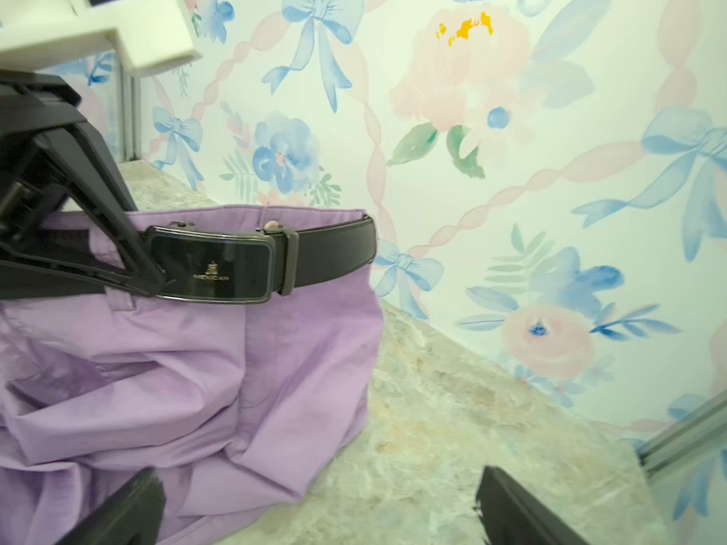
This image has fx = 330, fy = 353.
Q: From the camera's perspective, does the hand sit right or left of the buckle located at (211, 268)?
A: right
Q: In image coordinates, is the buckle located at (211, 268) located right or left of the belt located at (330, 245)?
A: left
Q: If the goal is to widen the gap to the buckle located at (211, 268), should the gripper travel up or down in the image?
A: down
